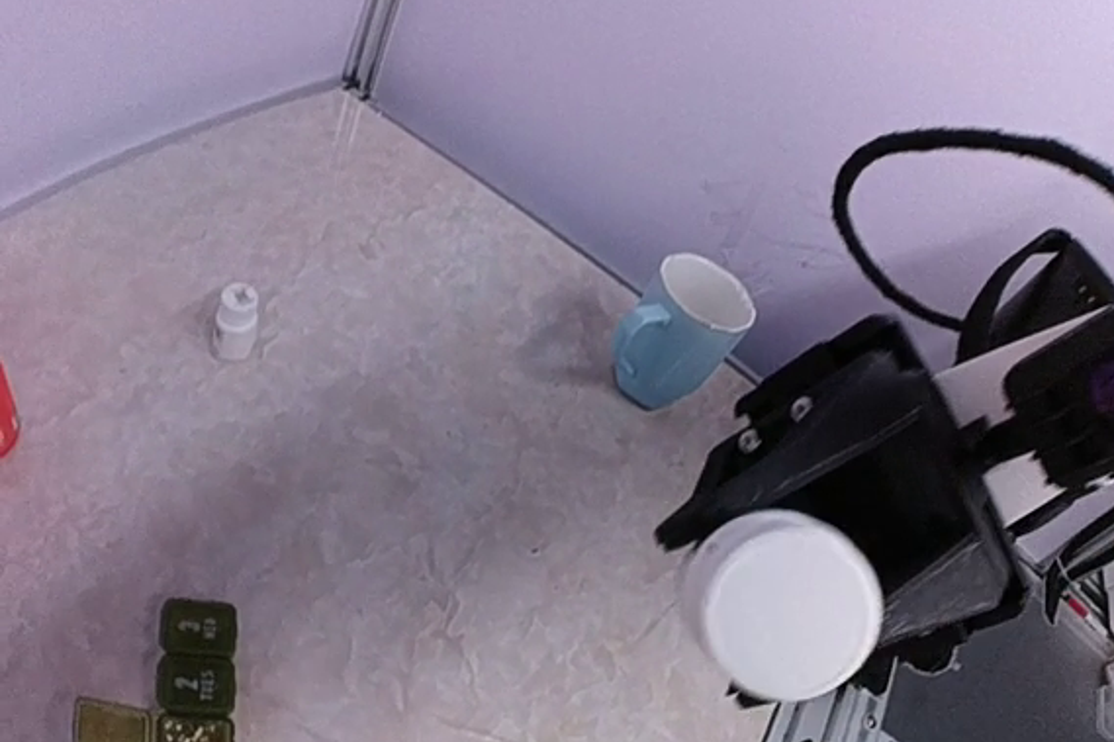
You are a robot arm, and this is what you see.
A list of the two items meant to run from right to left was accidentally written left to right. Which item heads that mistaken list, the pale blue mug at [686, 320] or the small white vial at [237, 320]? The small white vial
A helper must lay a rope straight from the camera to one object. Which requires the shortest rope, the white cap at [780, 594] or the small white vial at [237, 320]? The white cap
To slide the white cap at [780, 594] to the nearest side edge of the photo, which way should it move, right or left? Right
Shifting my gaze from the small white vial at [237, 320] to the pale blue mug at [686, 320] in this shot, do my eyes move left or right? Right
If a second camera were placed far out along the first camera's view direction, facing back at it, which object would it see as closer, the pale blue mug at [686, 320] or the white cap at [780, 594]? The pale blue mug
